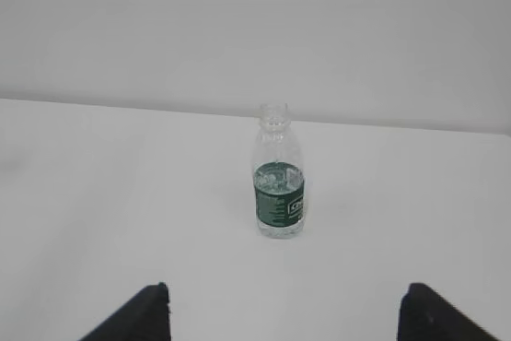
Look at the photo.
The width of the bottle is five centimetres.
